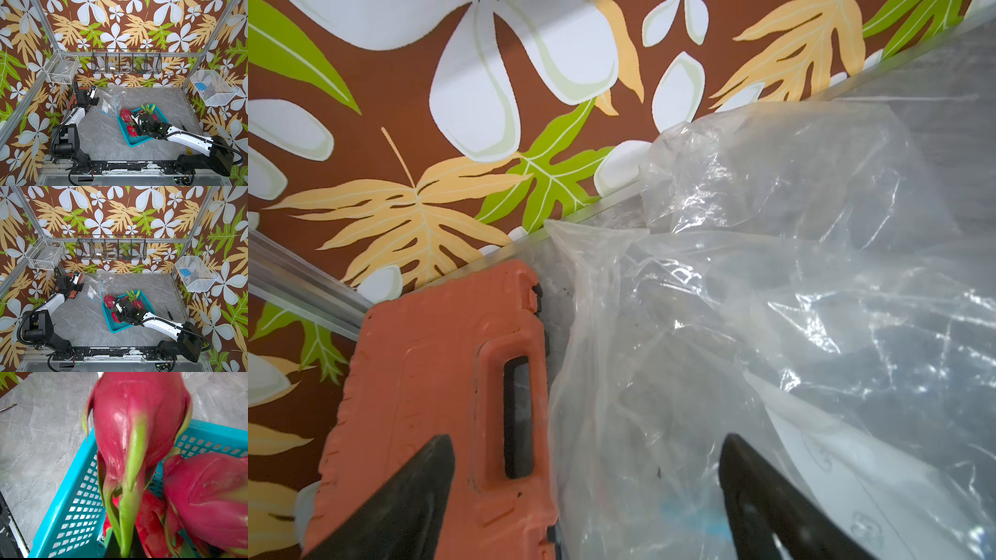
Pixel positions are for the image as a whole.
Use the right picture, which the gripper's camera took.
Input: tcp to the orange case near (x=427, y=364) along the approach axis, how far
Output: Roughly 153 mm ahead of the tips.
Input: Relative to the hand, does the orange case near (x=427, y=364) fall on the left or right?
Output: Left, as far as I can tell.
